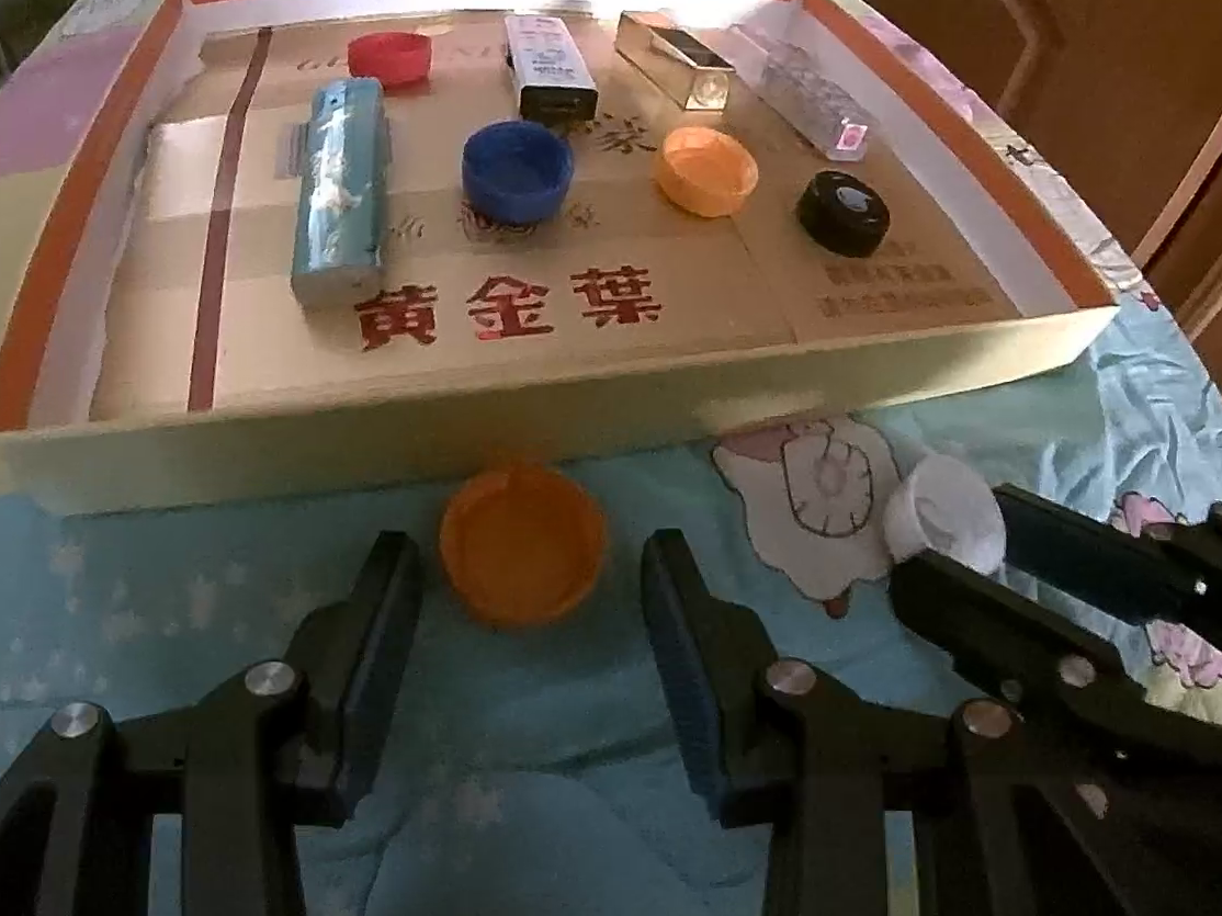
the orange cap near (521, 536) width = 30 mm.
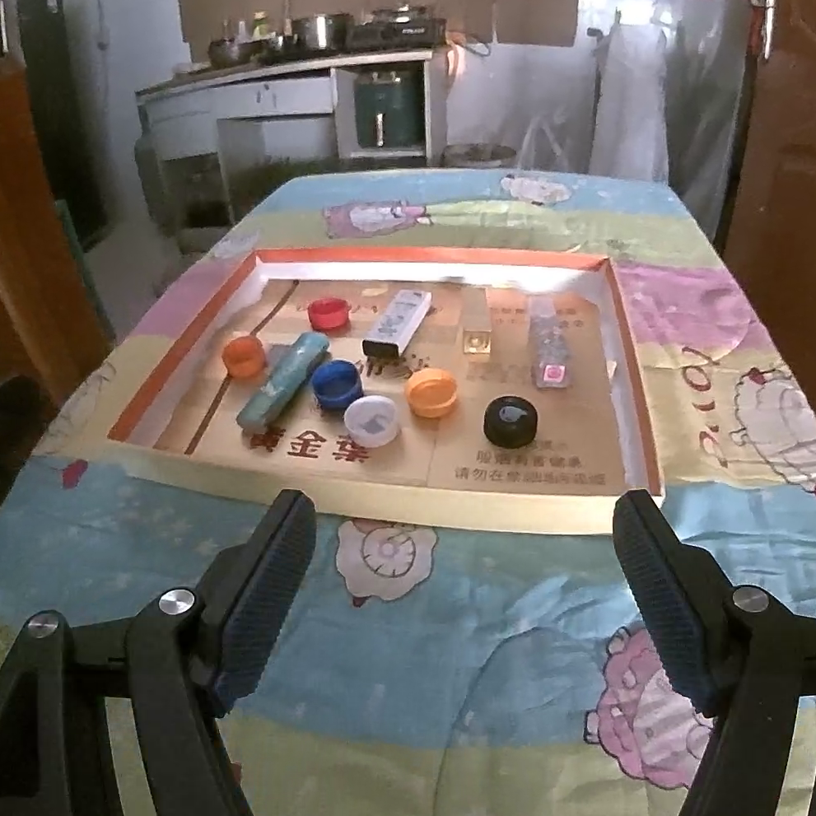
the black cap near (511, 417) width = 29 mm.
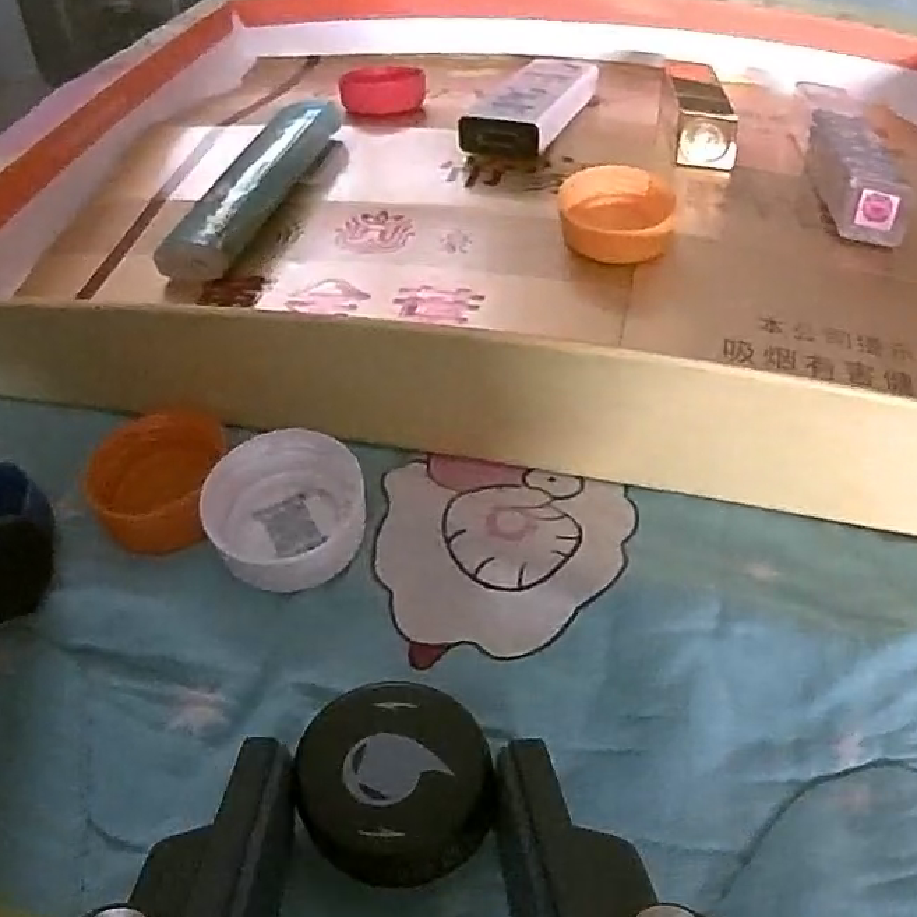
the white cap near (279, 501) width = 31 mm.
